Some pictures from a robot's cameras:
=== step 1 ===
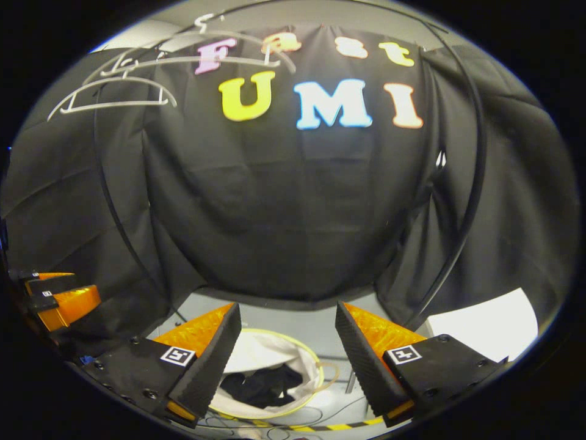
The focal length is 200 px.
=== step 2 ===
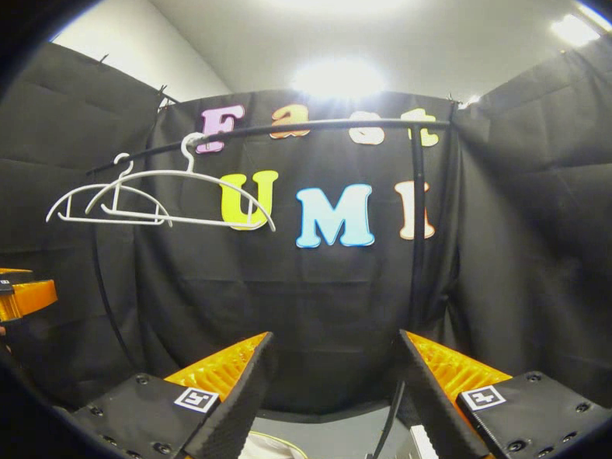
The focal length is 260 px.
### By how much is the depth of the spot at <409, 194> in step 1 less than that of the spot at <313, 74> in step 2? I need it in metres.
1.577 m.

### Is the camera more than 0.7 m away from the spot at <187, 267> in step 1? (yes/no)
Yes.

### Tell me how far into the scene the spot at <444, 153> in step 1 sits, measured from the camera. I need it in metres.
0.673 m.

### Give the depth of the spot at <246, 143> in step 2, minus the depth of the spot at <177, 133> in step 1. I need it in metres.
0.377 m.

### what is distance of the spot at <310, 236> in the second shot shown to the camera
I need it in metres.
1.075 m.

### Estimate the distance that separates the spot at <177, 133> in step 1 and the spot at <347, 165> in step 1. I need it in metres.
0.893 m.

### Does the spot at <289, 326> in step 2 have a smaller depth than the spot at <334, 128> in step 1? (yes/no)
No.

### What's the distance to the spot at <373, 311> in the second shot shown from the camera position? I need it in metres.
0.997 m.

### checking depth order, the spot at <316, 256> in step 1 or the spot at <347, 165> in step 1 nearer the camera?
The spot at <347, 165> in step 1.

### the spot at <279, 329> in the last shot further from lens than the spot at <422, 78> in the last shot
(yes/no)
No.

